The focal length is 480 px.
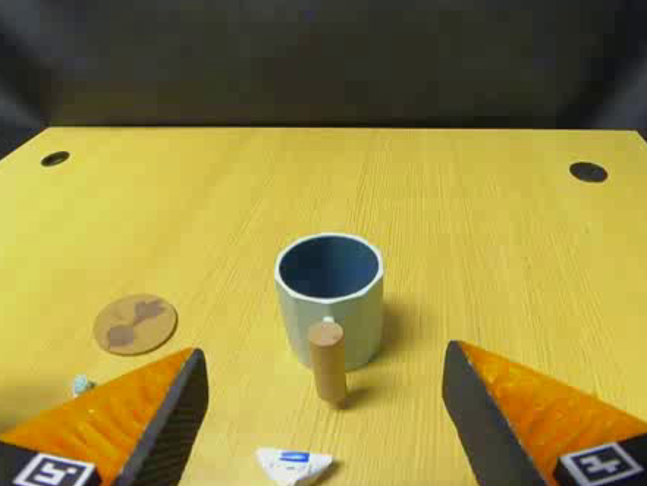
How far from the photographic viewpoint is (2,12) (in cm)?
64.7

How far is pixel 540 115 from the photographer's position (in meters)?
0.749

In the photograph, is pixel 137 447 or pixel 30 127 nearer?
pixel 137 447

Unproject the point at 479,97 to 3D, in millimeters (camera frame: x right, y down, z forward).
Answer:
(270, -273, 736)

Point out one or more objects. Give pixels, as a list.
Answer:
- cup (330, 298)
- coaster (137, 323)

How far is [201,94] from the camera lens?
775 mm

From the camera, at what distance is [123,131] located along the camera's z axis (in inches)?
30.85

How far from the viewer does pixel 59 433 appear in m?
0.094

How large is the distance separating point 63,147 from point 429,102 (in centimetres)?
65.8

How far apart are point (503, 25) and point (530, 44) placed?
6.1cm

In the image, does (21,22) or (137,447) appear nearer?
(137,447)

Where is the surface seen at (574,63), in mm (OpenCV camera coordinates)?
(438, -328, 669)

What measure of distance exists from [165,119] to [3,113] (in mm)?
373

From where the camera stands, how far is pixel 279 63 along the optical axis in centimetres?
72.2

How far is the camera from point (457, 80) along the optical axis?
716mm

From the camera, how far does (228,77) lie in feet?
2.453

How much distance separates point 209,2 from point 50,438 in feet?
2.455

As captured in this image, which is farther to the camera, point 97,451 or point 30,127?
point 30,127
